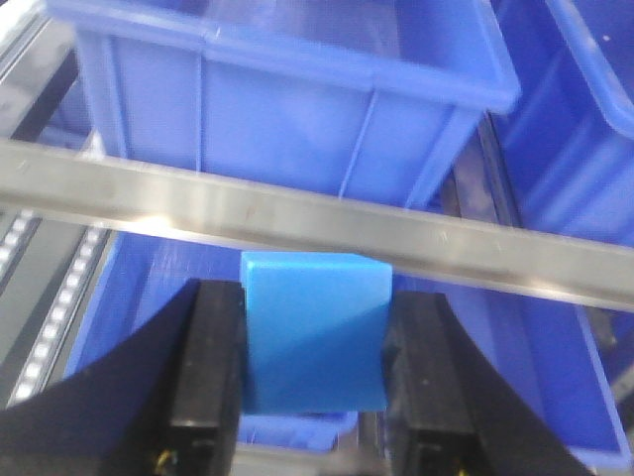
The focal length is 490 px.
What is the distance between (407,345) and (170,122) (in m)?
0.380

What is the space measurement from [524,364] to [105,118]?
2.815 ft

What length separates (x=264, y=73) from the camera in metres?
0.379

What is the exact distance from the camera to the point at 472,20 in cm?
47.7

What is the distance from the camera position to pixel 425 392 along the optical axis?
0.273 feet

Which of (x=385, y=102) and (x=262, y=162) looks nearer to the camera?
(x=385, y=102)

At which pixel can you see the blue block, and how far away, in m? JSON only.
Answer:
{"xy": [316, 332], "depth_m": 0.115}

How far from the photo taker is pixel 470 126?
422 mm

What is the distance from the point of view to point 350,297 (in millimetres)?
114

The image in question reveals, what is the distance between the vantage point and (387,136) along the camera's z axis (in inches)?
16.84

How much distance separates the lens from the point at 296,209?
18.23 inches

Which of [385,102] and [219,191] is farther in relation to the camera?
[219,191]

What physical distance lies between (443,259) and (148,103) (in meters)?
0.316

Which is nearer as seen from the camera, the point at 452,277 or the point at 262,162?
the point at 262,162

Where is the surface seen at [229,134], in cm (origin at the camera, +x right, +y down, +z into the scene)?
(-6.8, -7.2, 43.4)

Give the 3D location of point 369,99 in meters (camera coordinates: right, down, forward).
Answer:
(0.052, -0.094, 0.397)

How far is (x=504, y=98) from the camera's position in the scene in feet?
1.273

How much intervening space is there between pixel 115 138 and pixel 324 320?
39.7cm
